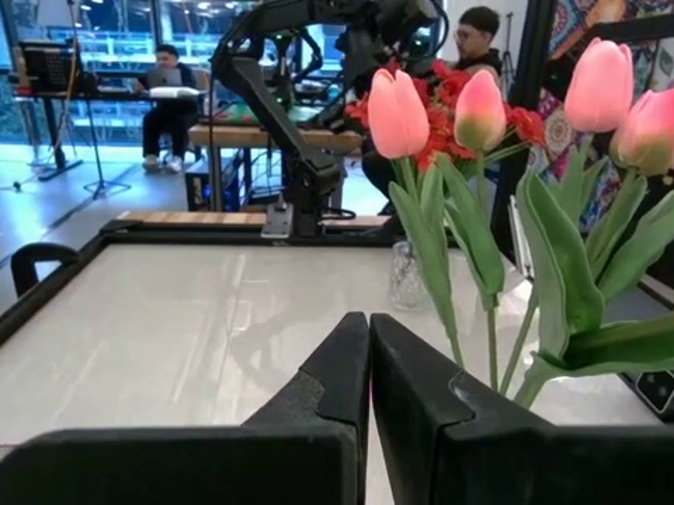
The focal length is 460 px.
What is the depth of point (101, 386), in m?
0.474
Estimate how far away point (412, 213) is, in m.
0.250
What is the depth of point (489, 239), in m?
0.289
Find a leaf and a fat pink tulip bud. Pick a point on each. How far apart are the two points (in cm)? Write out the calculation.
Leaf: pixel (650, 239), depth ~ 25.4 cm
Fat pink tulip bud: pixel (600, 90), depth ~ 23.9 cm
Difference in the image plane ~ 8.7 cm
Depth difference = 25.4 - 23.9 = 1.5 cm
Distance = sqrt(difference in the image plane**2 + depth difference**2) = sqrt(8.7**2 + 1.5**2) = 8.8 cm
